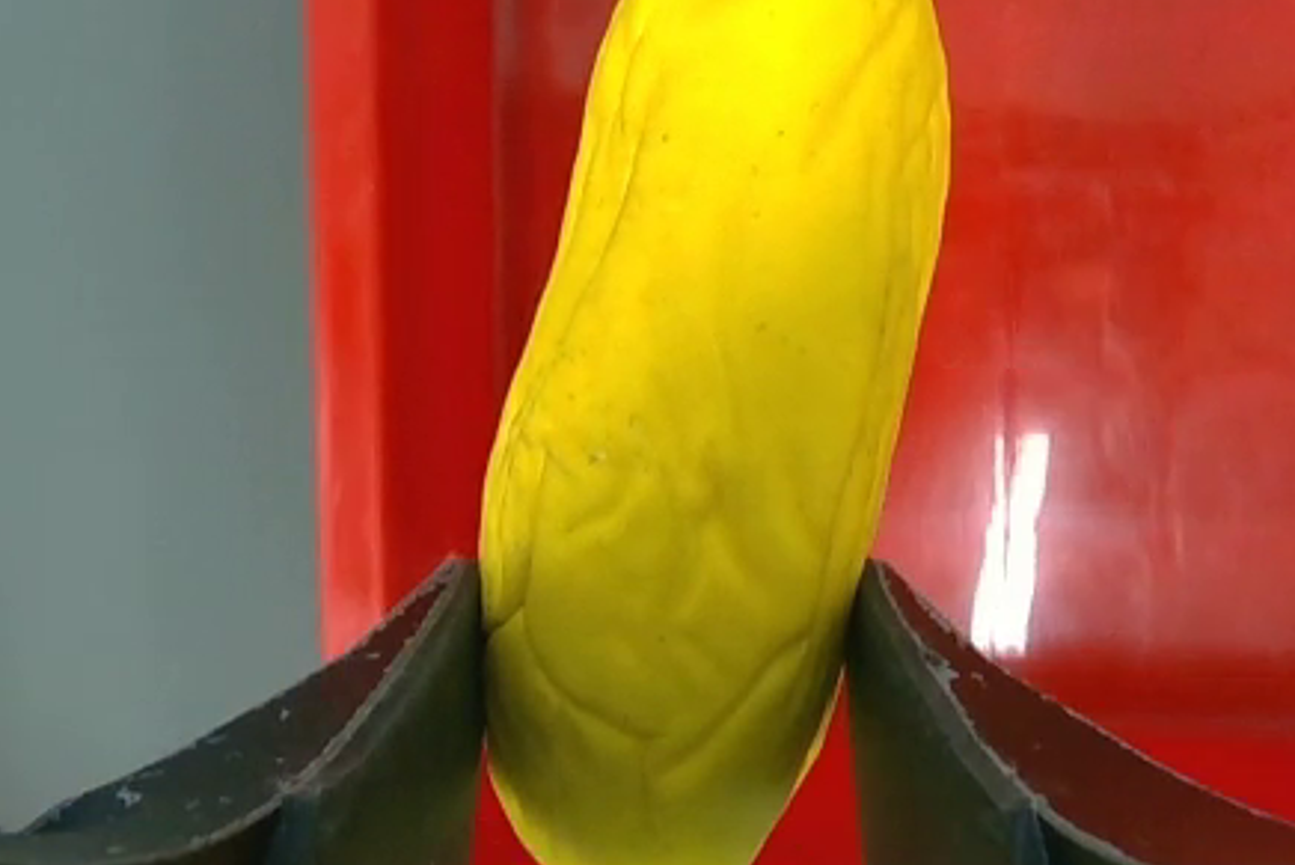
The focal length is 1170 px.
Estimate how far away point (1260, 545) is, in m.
0.28
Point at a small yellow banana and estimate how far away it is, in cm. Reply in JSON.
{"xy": [696, 432], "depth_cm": 12.0}
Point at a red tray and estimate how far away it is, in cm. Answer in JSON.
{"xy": [1278, 444], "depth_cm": 27.9}
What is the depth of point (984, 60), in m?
0.27
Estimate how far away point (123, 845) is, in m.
0.06
